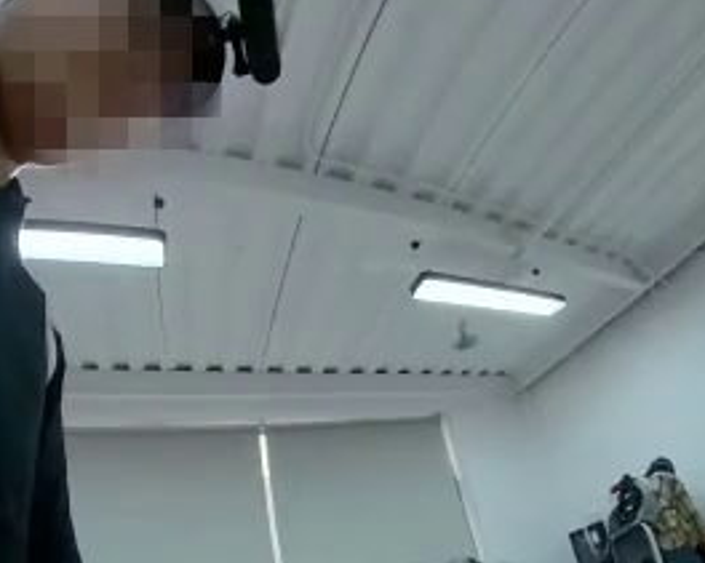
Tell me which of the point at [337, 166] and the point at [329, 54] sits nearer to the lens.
The point at [329, 54]
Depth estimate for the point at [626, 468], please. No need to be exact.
270cm
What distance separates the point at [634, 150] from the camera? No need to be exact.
201cm
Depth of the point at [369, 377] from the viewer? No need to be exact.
370cm
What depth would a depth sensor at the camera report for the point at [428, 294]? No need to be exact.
228cm
